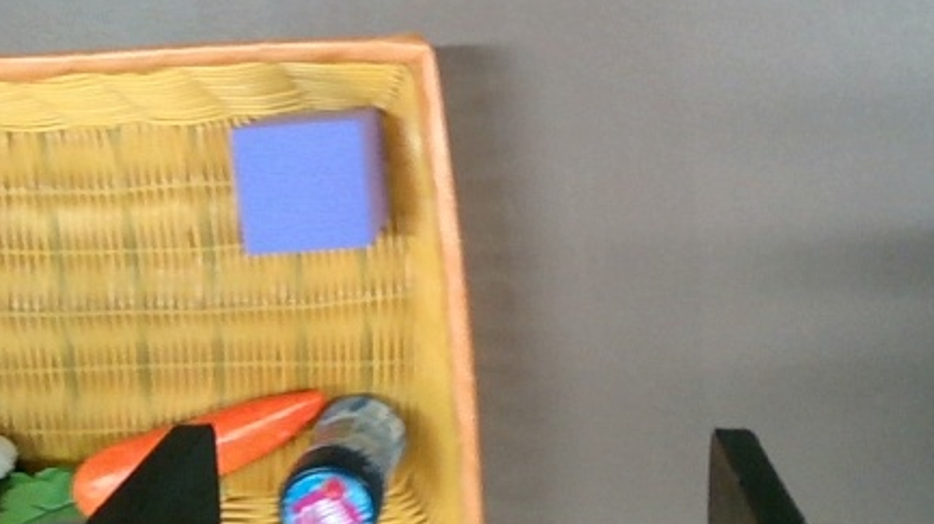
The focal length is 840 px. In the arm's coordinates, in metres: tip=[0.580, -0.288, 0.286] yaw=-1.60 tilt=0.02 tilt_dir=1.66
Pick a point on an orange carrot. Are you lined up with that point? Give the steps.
Orange carrot: pixel (259, 428)
Spot straight below the gripper: (510, 228)
Error right in the image: about -0.135 m
Error up in the image: about -0.101 m
Image right, in the arm's axes = (cos(yaw), sin(yaw)) = (cos(-1.60), sin(-1.60)) = (-0.029, -1.000)
Image up, in the arm's axes = (-sin(yaw), cos(yaw)) = (1.000, -0.029)
Move = error right * image right + error up * image up = -0.135 * (-0.029, -1.000) + (-0.101) * (1.000, -0.029) = (-0.097, 0.138) m
New position = tip + move = (0.580, -0.288) + (-0.097, 0.138) = (0.483, -0.150) m
Distance to move = sqrt((-0.097)^2 + 0.138^2) = 0.169 m
Lined up (within 0.02 m)? 0.169 >= 0.02, so no
